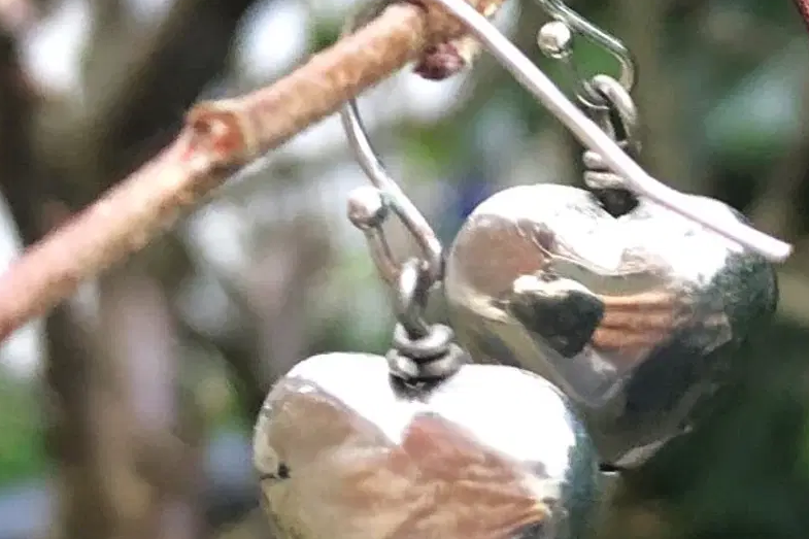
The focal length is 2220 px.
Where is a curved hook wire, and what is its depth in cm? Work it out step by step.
Position in the image: (555, 106)
Opposite edges: (349, 27), (788, 253)
Span in pixels = √((788 - 349)² + (253 - 27)²) = 494 px
True span ≈ 2.2 cm
Distance from the camera = focal length × true span / span in pixels = 2220 × 2.2 / 494 = 9.9 cm
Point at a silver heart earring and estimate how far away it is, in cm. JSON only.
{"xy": [434, 438], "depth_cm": 10.2}
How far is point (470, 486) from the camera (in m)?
0.102
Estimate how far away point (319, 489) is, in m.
0.103
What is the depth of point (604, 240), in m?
0.111
